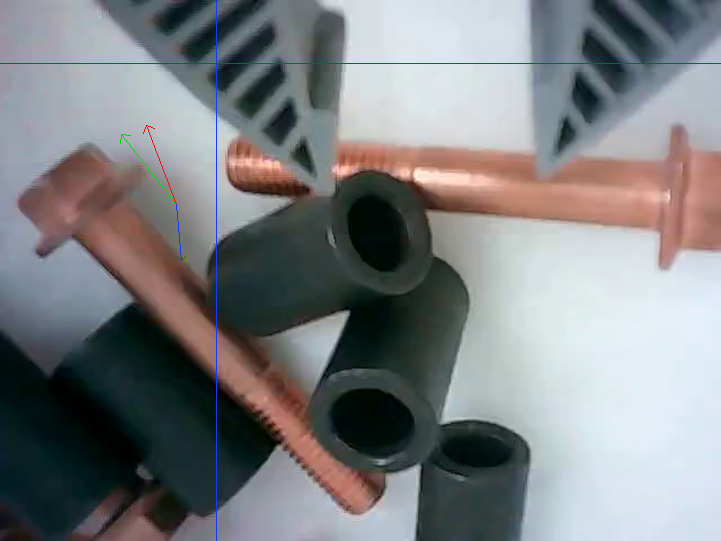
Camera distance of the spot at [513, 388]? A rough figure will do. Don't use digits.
Seventeen centimetres
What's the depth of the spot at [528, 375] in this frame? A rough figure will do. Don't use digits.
Seventeen centimetres
